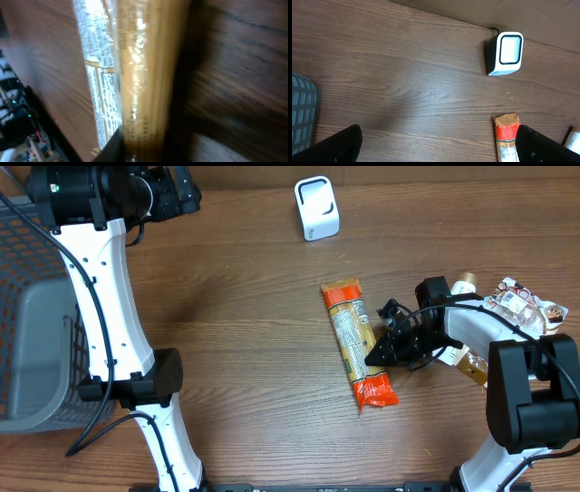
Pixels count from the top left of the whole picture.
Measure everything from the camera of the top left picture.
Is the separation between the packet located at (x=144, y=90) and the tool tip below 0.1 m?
yep
